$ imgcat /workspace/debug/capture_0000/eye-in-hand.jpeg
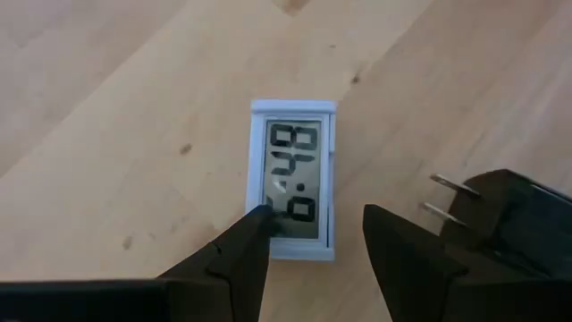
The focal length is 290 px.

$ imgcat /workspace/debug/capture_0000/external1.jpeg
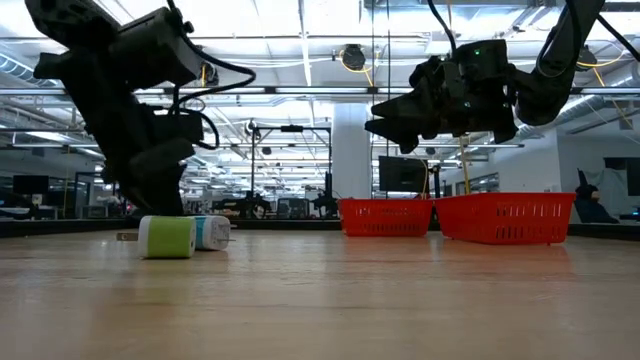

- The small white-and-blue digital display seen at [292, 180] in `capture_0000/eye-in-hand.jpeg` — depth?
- 11.6 centimetres
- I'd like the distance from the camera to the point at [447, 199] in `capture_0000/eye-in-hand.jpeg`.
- 12.7 centimetres
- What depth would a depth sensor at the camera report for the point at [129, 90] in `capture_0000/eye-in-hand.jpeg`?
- 14.1 centimetres
